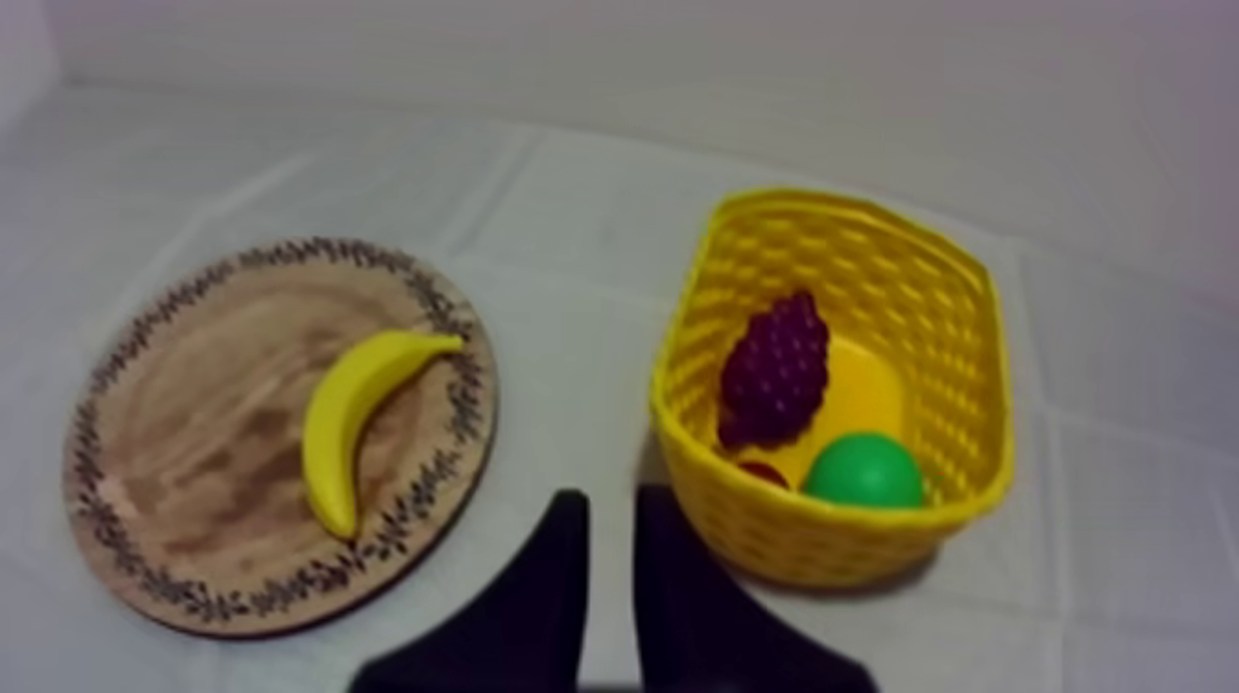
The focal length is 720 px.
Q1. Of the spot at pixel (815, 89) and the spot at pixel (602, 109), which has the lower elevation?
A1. the spot at pixel (602, 109)

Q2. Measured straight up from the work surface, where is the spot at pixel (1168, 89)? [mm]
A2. 183 mm

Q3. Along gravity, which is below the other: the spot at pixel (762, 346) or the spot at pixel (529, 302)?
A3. the spot at pixel (529, 302)

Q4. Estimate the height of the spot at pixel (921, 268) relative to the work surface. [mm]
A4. 74 mm

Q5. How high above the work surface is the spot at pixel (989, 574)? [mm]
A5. 0 mm

